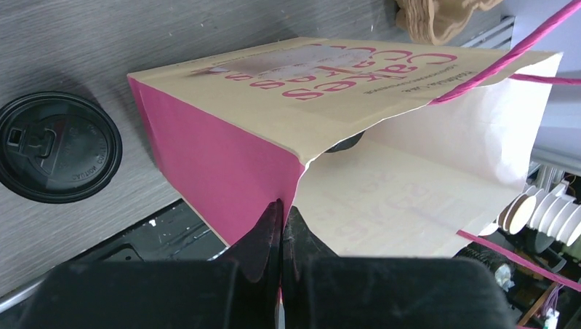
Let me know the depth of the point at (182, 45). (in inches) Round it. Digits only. 13
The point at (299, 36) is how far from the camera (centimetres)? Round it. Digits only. 40
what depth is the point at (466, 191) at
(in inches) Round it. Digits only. 10
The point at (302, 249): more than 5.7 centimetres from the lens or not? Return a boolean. true
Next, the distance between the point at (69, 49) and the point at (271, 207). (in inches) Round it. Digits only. 10
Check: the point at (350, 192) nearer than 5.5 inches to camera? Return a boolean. false
